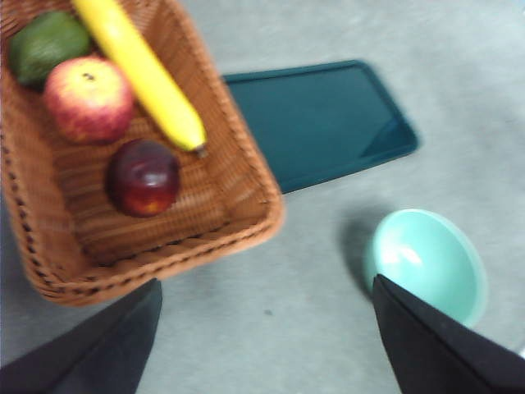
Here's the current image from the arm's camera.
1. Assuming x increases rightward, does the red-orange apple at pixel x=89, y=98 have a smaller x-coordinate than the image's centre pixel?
Yes.
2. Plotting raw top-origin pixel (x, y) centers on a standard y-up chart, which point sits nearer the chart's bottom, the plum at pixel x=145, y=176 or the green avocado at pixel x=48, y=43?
The green avocado.
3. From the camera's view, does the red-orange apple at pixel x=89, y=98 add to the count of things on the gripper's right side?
No.
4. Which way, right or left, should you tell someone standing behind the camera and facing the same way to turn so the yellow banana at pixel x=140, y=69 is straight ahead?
Left.
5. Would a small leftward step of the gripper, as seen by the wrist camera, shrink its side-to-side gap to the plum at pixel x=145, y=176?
Yes.
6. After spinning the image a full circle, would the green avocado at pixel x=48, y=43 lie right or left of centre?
Left.
